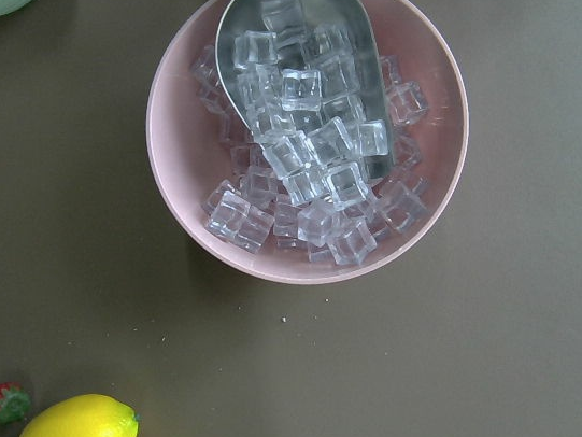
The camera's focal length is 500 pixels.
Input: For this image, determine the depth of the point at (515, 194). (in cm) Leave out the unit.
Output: 39.4
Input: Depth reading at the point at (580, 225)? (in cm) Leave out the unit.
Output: 39.0
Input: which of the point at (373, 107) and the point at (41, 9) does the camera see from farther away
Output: point at (41, 9)
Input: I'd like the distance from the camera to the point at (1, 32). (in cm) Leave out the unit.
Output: 42.0
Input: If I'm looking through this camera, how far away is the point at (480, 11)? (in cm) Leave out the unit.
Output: 40.7
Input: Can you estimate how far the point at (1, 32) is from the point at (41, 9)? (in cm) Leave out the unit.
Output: 4.0
